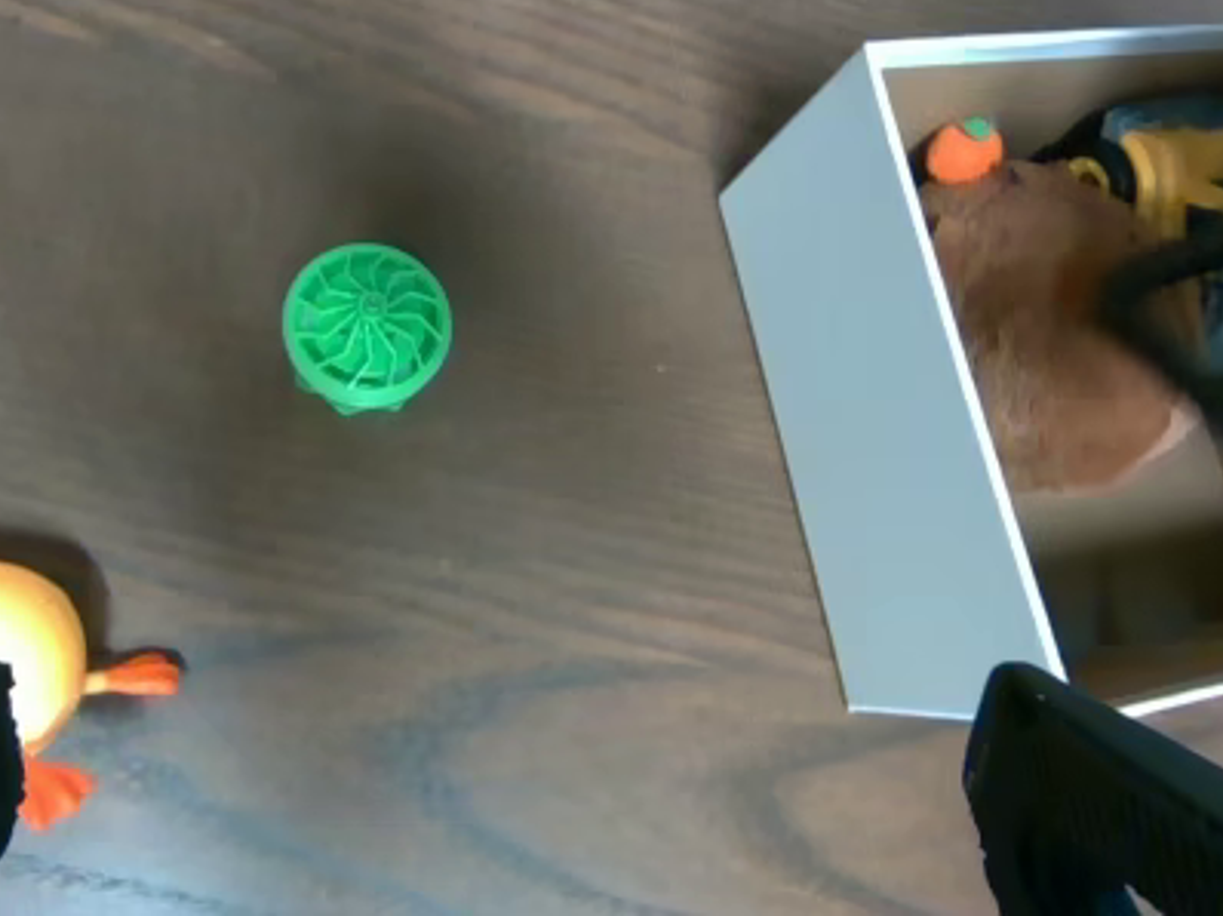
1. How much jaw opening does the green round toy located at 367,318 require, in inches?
2.0 in
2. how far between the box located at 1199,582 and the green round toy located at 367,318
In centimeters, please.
32.2 cm
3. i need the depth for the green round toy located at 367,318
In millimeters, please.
300 mm
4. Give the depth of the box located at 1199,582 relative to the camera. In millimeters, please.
367 mm
